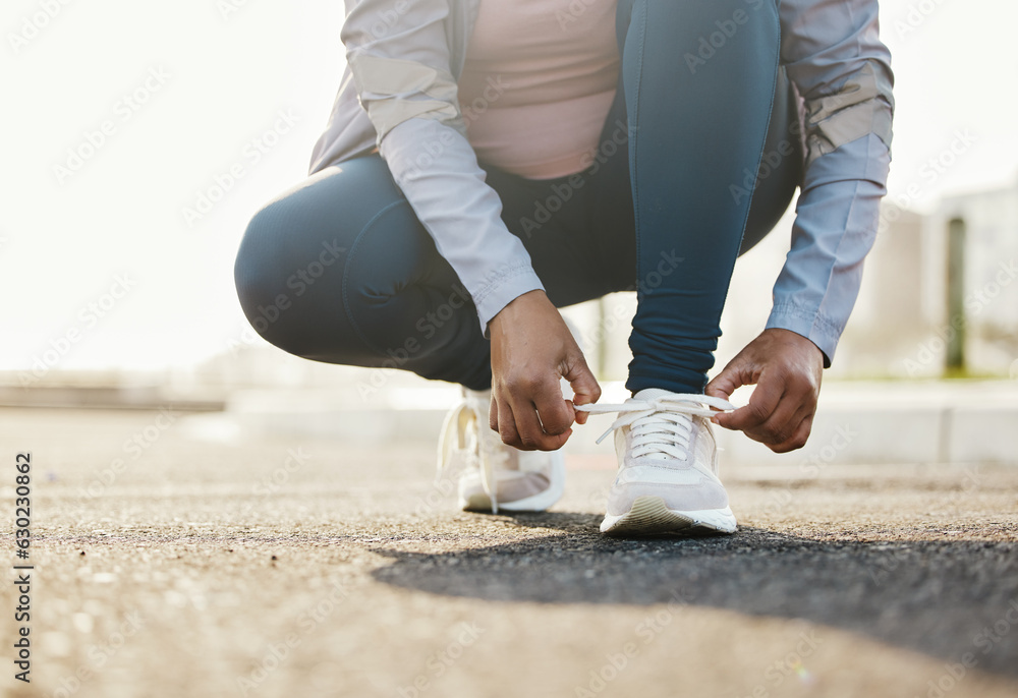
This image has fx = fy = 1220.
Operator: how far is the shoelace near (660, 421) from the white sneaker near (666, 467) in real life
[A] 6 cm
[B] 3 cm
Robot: [B]
